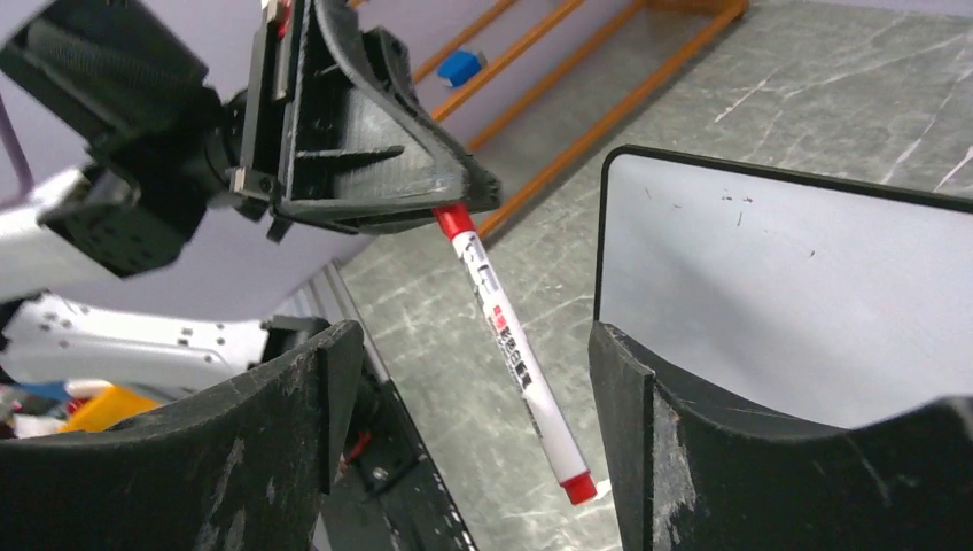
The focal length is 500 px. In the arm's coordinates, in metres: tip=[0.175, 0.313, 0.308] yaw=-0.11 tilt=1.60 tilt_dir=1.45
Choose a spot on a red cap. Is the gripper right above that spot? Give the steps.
Red cap: pixel (578, 487)
Going straight down, the gripper lands at: (505, 368)
Offset right in the image ~ 0.015 m
Offset up in the image ~ -0.034 m
Image right, in the arm's axes = (cos(yaw), sin(yaw)) = (cos(-0.11), sin(-0.11)) = (0.994, -0.110)
Image up, in the arm's axes = (-sin(yaw), cos(yaw)) = (0.110, 0.994)
Move = offset right * image right + offset up * image up = 0.015 * (0.994, -0.110) + (-0.034) * (0.110, 0.994) = (0.011, -0.035) m
Goal = tip + move = (0.175, 0.313) + (0.011, -0.035) = (0.186, 0.278) m
Length of the move = sqrt(0.011**2 + (-0.035)**2) = 0.037 m
Lined up (within 0.02 m)? 0.037 >= 0.02, so no
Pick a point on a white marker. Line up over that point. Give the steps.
White marker: pixel (566, 458)
Going straight down, the gripper lands at: (505, 368)
Offset right in the image ~ 0.014 m
Offset up in the image ~ -0.028 m
Image right, in the arm's axes = (cos(yaw), sin(yaw)) = (cos(-0.11), sin(-0.11)) = (0.994, -0.110)
Image up, in the arm's axes = (-sin(yaw), cos(yaw)) = (0.110, 0.994)
Move = offset right * image right + offset up * image up = 0.014 * (0.994, -0.110) + (-0.028) * (0.110, 0.994) = (0.011, -0.029) m
Goal = tip + move = (0.175, 0.313) + (0.011, -0.029) = (0.186, 0.284) m
Length of the move = sqrt(0.011**2 + (-0.029)**2) = 0.031 m
Already lined up (within 0.02 m)? 0.031 >= 0.02, so no
